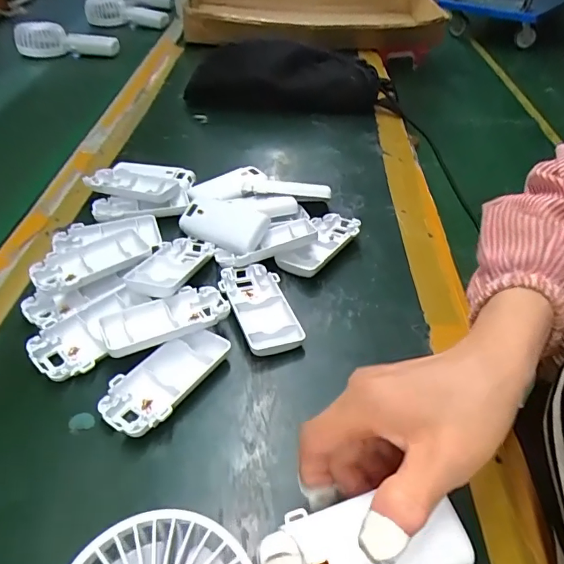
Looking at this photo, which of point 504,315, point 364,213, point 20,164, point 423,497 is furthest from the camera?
point 20,164

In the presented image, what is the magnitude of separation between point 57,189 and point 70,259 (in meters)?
0.189

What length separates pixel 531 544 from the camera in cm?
25.3

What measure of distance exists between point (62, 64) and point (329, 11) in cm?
71.6

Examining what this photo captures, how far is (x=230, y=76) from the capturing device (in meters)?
0.668

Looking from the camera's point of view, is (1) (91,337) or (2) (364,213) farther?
(2) (364,213)

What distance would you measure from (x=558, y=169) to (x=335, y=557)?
11.20 inches

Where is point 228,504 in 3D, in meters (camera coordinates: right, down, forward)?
(-0.031, 0.132, 0.272)

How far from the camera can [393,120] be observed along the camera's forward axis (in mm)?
677

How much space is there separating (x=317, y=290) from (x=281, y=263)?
43mm

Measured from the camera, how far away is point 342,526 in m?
0.211

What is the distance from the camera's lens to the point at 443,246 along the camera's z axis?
1.497 ft

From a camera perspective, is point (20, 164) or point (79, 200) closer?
point (79, 200)

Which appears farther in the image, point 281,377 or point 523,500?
point 281,377

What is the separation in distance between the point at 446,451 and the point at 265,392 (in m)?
0.159

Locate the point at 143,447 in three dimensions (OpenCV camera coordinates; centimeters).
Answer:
(-9.0, 10.8, 29.9)

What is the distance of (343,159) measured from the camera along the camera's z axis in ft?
1.935

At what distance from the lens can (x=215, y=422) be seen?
311 millimetres

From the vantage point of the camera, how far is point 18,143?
2.934 feet

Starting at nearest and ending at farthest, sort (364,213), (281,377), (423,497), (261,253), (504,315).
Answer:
(423,497), (504,315), (281,377), (261,253), (364,213)

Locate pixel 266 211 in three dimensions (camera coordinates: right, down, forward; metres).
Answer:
(-0.015, -0.069, 0.454)

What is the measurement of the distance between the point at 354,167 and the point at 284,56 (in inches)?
8.58

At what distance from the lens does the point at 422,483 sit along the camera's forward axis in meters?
0.189
